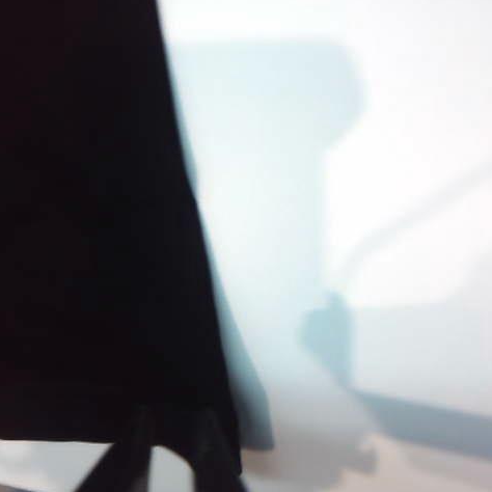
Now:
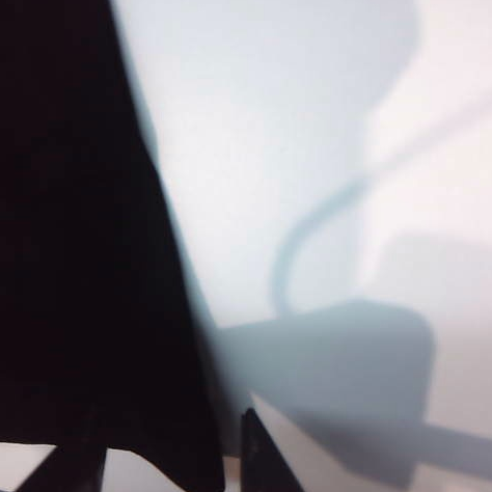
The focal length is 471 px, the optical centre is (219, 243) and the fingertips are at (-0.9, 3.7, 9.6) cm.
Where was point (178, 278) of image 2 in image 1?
[208, 288]
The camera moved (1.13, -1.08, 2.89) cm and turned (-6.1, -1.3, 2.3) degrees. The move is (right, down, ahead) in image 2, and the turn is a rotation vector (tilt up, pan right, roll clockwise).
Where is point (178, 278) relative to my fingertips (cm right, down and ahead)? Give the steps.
In image 1: (208, 288)
Lens distortion: small
With the camera's turn undone = (208, 288) rotated by (6.1, 1.3, -2.3) degrees = (220, 238)
Disparity in x = 220 − 178 = 42 px
Pixels from centre = 220 − 219 = 1 px
Depth = (focal length × move right − pixels from centre × move ahead) / disparity = (471 × 1.13 − 1 × 2.89) / 42 = (532.23 − 2.89) / 42 = 529.34 / 42 = 12.6 cm
Right of the camera = (x − centre x) × depth / focal length = (178 − 219) × 12.6 / 471 = -1.1 cm
Down from the camera = (y − centre y) × depth / focal length = (278 − 243) × 12.6 / 471 = 0.9 cm
Offset = (right, down, depth) − fingertips = (-1.1, 0.9, 12.6) − (-0.9, 3.7, 9.6) = (-0.2, -2.8, 3.0) cm
Would closing now pinch that exact spot? no
